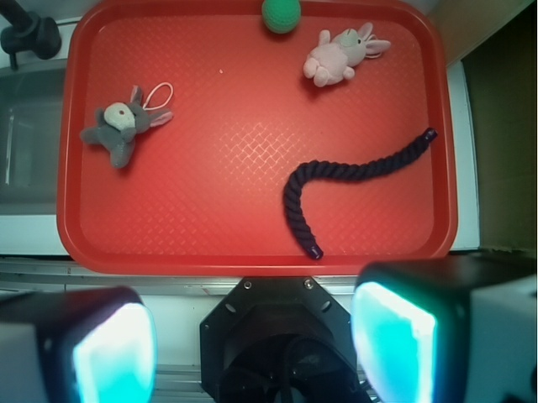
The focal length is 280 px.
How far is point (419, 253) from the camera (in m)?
0.284
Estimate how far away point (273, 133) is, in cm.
29.4
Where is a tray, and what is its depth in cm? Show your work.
Position in the image: (211, 227)
Opposite edges: (61, 137), (451, 137)
Size in the image = 451 - 61 = 390 px
True size ≈ 40.9 cm
Distance from the camera = focal length × true size / size in the image = 280 × 40.9 / 390 = 29.4 cm
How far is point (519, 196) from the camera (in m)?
0.251
